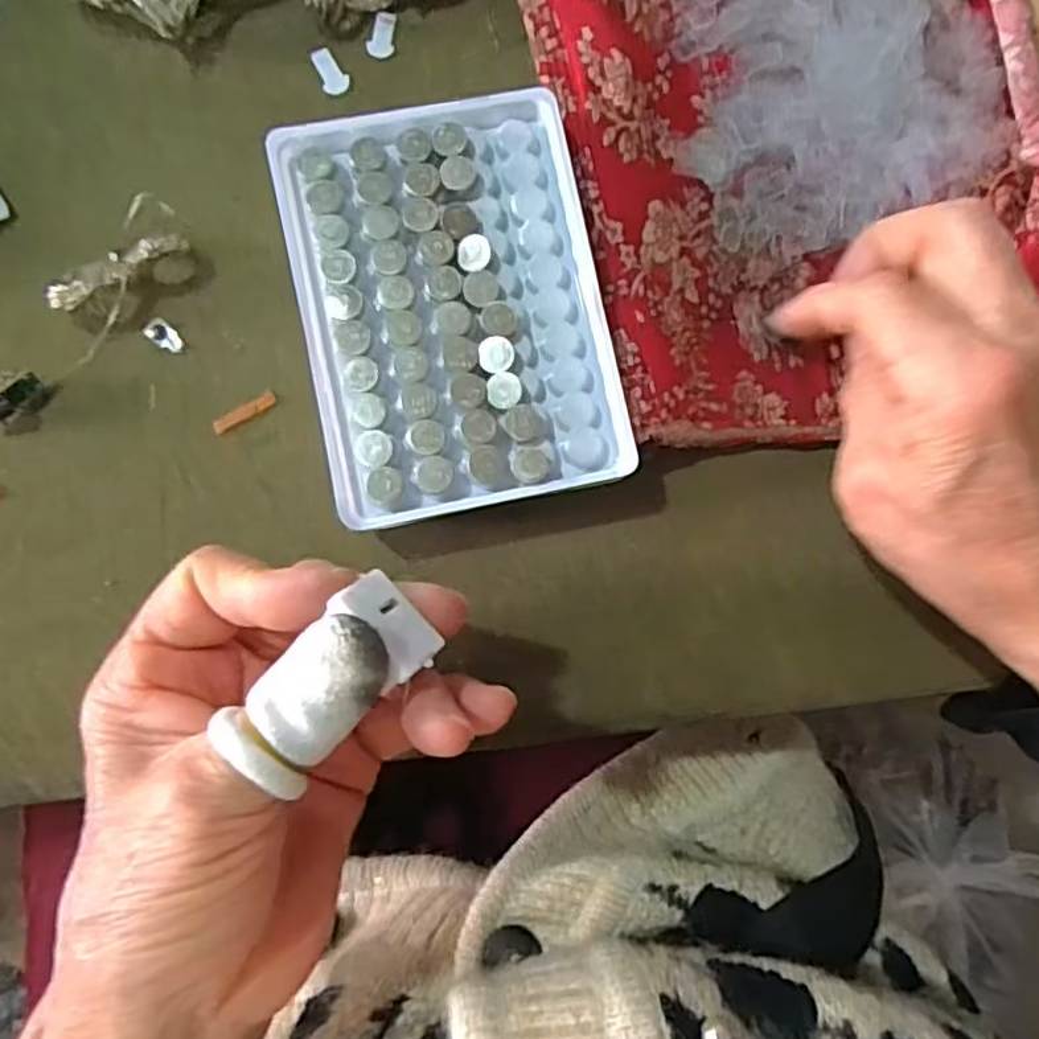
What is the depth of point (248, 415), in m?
0.256
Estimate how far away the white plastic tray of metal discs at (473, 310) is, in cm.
25.1
